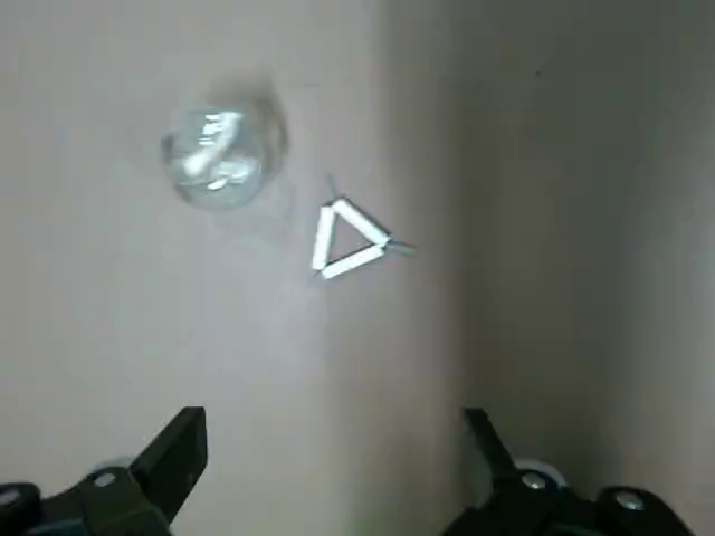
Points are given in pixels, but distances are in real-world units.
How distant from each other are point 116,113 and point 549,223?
36.6 centimetres

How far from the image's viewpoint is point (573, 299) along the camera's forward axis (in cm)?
39.0

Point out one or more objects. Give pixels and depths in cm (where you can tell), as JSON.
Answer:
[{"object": "clay triangle", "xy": [345, 240], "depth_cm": 37.6}, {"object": "clear alcohol lamp", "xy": [222, 154]}]

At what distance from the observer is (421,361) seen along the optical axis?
418 mm

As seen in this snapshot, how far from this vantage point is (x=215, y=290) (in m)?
0.397

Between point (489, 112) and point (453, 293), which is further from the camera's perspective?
point (453, 293)

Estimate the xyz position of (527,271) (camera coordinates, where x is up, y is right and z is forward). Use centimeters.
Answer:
(0.2, 14.9, 38.2)

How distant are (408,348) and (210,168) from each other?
0.775 ft

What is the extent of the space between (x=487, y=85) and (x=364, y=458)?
0.378 meters

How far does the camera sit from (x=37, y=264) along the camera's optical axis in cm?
39.4

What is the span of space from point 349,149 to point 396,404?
25.3 cm

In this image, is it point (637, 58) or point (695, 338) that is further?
point (695, 338)

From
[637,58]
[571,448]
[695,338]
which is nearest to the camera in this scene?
[637,58]

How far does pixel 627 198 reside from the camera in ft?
1.167

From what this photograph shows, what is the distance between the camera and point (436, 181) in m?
0.356

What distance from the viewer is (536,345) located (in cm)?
40.8

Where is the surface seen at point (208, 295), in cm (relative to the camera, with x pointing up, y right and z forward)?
(-1.9, -13.9, 39.9)

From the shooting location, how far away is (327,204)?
366 mm
